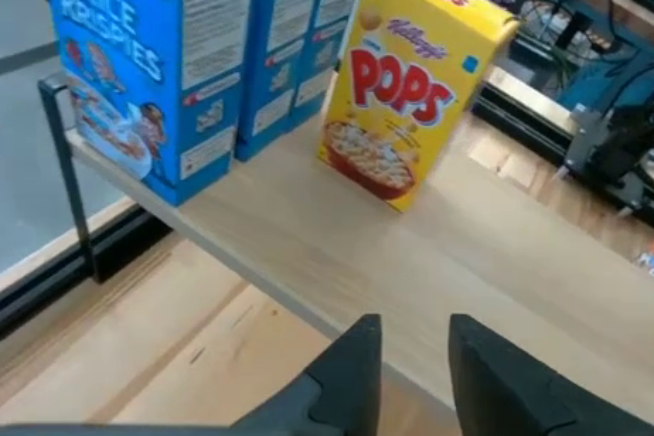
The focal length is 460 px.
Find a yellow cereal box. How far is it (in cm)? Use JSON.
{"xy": [425, 41], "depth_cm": 22.6}
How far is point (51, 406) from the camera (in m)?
0.298
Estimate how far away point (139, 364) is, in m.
0.332
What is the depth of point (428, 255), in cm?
28.7
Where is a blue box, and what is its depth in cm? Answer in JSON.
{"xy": [268, 67], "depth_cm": 23.6}
